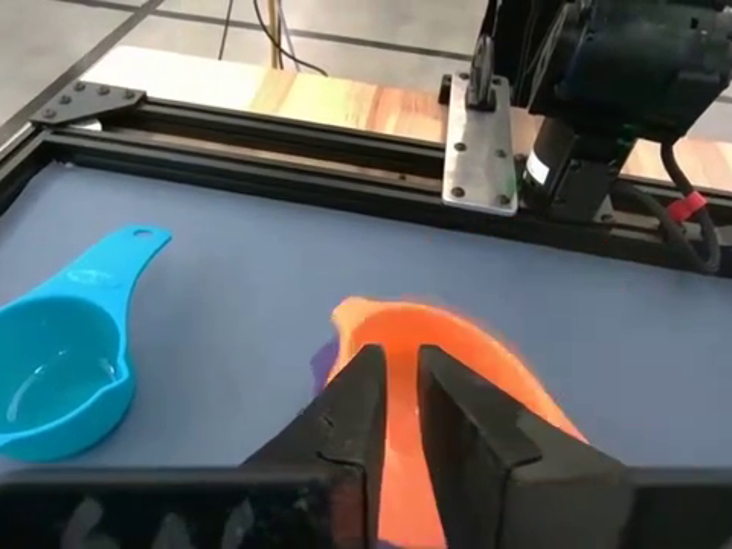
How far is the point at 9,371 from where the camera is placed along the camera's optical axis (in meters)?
0.22

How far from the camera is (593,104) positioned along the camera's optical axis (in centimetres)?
26.3

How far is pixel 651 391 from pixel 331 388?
0.826ft

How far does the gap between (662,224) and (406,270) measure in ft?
0.53

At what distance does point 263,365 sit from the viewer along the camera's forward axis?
0.843 feet

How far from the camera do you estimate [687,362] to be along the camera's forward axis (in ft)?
0.93

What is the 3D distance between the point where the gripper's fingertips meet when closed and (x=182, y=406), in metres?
0.17

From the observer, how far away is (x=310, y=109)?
1.408 feet

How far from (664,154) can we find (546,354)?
14.7 centimetres

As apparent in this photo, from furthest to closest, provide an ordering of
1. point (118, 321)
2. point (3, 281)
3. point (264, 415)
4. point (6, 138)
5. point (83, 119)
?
point (6, 138), point (83, 119), point (3, 281), point (264, 415), point (118, 321)

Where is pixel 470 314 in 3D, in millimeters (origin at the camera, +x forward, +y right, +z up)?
(292, 61, -24)

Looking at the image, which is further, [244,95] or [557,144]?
[244,95]

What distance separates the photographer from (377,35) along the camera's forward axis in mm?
2576

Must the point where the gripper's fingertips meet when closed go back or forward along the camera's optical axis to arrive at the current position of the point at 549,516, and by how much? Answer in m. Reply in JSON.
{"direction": "back", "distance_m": 0.062}

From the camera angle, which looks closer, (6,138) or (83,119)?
(83,119)

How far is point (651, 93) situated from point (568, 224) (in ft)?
0.33

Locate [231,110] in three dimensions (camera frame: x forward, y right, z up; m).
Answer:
(0.382, -0.105, 0.127)

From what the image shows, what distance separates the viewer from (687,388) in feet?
0.90

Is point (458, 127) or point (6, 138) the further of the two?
point (6, 138)

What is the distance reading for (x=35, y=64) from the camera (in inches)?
80.36

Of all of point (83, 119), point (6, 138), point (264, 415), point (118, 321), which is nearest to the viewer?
point (118, 321)

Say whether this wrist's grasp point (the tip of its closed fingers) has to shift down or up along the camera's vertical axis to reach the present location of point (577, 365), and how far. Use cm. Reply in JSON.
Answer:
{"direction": "down", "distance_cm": 3.1}

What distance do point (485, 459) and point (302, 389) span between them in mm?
196

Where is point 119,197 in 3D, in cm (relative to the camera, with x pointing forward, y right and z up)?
(32.9, -16.7, 5.2)

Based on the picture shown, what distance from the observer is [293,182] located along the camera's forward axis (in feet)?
1.11

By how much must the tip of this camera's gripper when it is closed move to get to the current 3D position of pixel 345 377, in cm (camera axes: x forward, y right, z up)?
(-2.3, -1.2, 0.2)

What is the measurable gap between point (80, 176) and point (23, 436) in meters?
0.21
